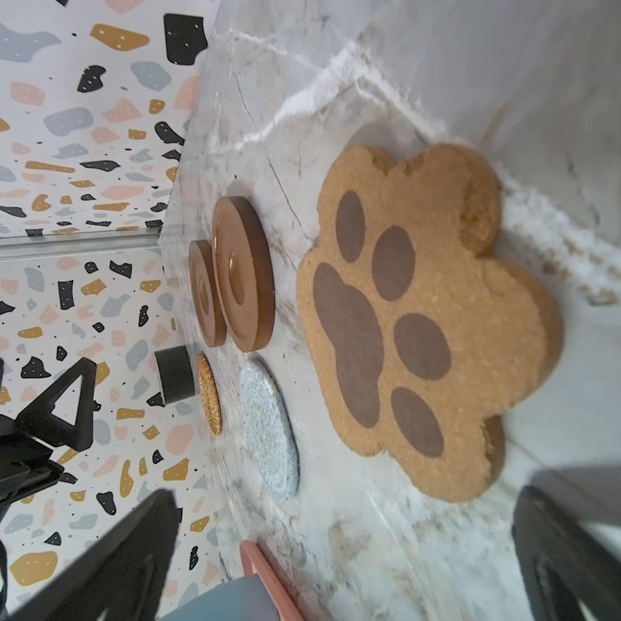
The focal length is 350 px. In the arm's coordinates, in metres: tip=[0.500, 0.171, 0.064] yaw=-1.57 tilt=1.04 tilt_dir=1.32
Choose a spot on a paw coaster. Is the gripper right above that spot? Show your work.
Paw coaster: at (433, 328)
Going straight down, the gripper lands at: (433, 460)
Gap right in the picture ≈ -0.002 m
Gap up in the picture ≈ 0.041 m
Picture right, in the arm's axes = (cos(yaw), sin(yaw)) = (cos(-1.57), sin(-1.57)) = (0.001, -1.000)
Picture up, in the arm's axes = (-sin(yaw), cos(yaw)) = (1.000, 0.001)
Move = gap right × picture right + gap up × picture up = -0.002 × (0.001, -1.000) + 0.041 × (1.000, 0.001) = (0.041, 0.002) m
New position = tip + move = (0.500, 0.171) + (0.041, 0.002) = (0.541, 0.173) m
Distance to move = √(0.041² + 0.002²) = 0.041 m
Lined up (within 0.02 m)? 0.041 ≥ 0.02, so no
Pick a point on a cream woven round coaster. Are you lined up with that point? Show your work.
Cream woven round coaster: at (206, 380)
Going straight down, the gripper lands at: (433, 460)
Gap right in the picture ≈ -0.396 m
Gap up in the picture ≈ -0.131 m (measured parallel to the ground, though from here the point appears above the landing spot)
Picture right, in the arm's axes = (cos(yaw), sin(yaw)) = (cos(-1.57), sin(-1.57)) = (0.001, -1.000)
Picture up, in the arm's axes = (-sin(yaw), cos(yaw)) = (1.000, 0.001)
Move = gap right × picture right + gap up × picture up = -0.396 × (0.001, -1.000) + (-0.131) × (1.000, 0.001) = (-0.131, 0.396) m
New position = tip + move = (0.500, 0.171) + (-0.131, 0.396) = (0.369, 0.567) m
Distance to move = √((-0.131)² + 0.396²) = 0.417 m
Lined up (within 0.02 m)? 0.417 ≥ 0.02, so no
